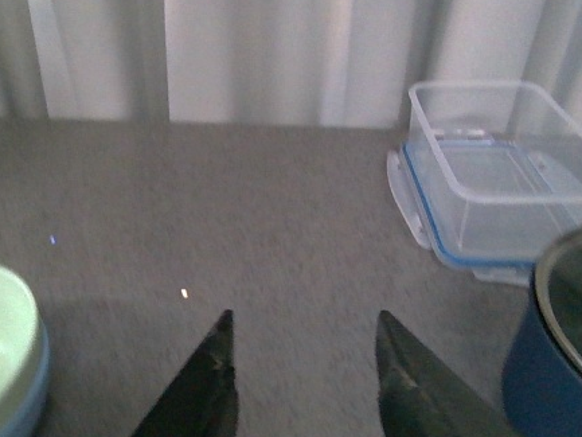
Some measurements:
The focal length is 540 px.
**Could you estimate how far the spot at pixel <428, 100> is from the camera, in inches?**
About 23.4 in.

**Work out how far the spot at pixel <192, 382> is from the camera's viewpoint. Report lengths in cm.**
About 7.9 cm.

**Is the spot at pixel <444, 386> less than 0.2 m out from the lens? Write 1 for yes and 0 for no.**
1

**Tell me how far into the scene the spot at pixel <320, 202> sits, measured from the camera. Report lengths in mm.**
About 505 mm.

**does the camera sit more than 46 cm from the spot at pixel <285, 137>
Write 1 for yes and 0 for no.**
1

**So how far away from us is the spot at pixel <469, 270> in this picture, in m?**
About 0.432 m.

